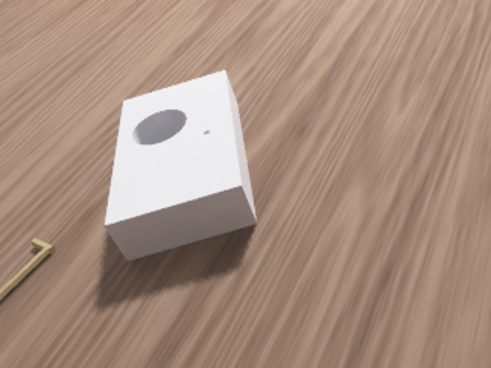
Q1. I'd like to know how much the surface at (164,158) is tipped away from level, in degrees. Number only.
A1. 0

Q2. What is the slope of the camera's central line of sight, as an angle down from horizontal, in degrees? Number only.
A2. 39

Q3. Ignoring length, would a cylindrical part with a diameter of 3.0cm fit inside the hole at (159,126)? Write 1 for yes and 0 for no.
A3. 1

